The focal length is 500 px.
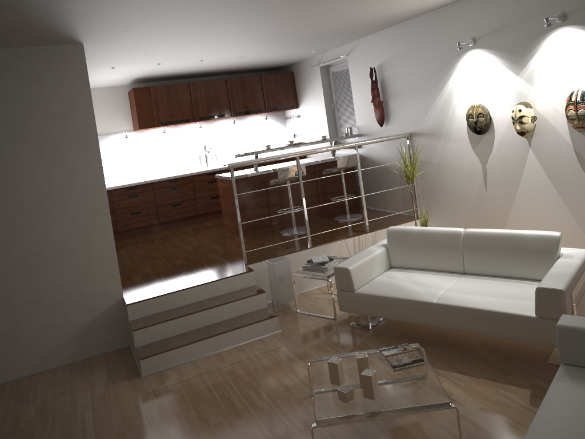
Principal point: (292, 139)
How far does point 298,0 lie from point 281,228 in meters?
3.46

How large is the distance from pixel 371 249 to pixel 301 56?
397 cm

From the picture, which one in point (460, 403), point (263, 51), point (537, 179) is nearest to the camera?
point (460, 403)

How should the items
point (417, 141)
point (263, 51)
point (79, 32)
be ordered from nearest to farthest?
point (79, 32), point (417, 141), point (263, 51)

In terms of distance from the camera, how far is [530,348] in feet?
11.7

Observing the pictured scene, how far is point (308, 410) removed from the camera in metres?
3.20

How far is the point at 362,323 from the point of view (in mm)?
4388

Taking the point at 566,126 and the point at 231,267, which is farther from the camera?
the point at 231,267

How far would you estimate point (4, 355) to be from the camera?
422 cm

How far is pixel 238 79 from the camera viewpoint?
8.28 metres

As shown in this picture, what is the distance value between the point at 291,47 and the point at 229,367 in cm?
407

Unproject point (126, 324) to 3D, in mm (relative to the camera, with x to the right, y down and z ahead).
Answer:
(-1539, 1719, 4638)

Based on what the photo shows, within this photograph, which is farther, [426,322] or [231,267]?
[231,267]

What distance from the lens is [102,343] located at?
455 centimetres

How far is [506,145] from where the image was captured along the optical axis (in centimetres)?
477

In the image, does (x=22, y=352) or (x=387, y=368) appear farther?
(x=22, y=352)

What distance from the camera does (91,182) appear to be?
4.54m

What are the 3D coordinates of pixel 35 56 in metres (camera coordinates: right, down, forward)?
(-2.25, -0.73, 4.38)

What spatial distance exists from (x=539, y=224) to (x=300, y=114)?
15.8 feet

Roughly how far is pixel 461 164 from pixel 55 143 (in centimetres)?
402

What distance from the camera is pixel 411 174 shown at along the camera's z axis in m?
5.26

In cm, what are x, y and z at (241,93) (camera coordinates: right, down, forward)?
(-84, -76, 829)

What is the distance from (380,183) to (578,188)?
288 centimetres
